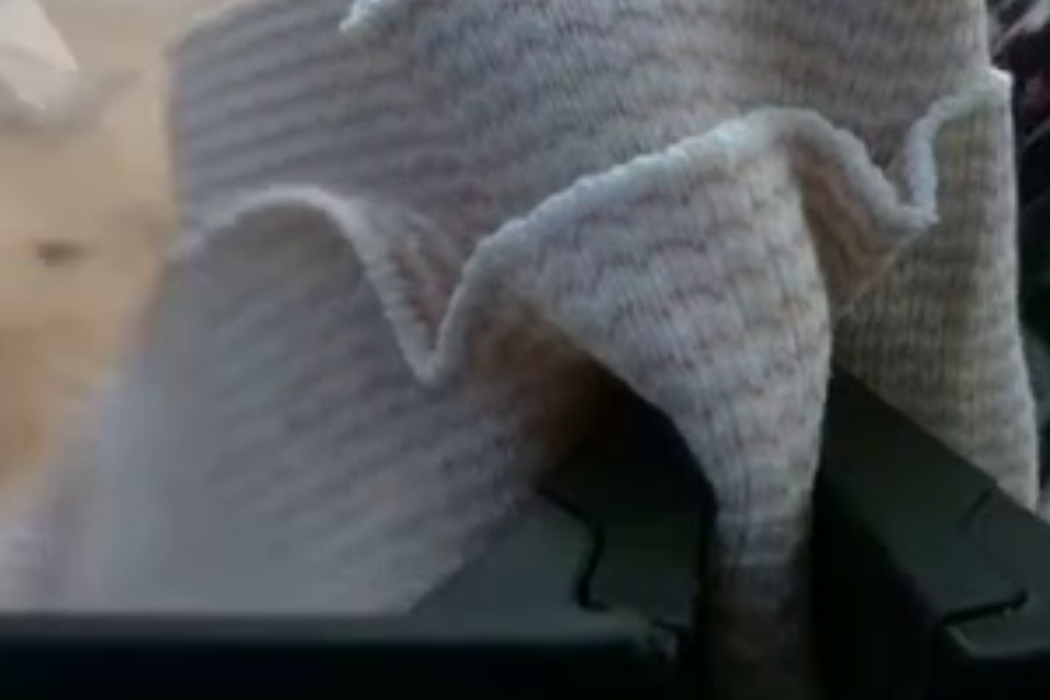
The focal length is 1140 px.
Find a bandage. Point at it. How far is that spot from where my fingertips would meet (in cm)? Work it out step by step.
Where the fingertips would meet: pixel (718, 403), depth ≈ 11.0 cm
Bandage: pixel (642, 92), depth ≈ 8.5 cm
Ahead = object depth - fingertip depth = 8.5 - 11.0 = -2.5 cm
Right of the fingertips ≈ -0.8 cm
Down from the fingertips ≈ -2.7 cm
Straight-line distance = sqrt(ahead^2 + right^2 + down^2) = sqrt((-2.5)^2 + (-0.8)^2 + (-2.7)^2) = 3.8 cm
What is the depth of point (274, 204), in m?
0.10
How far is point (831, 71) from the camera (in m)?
0.09
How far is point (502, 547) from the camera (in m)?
0.07
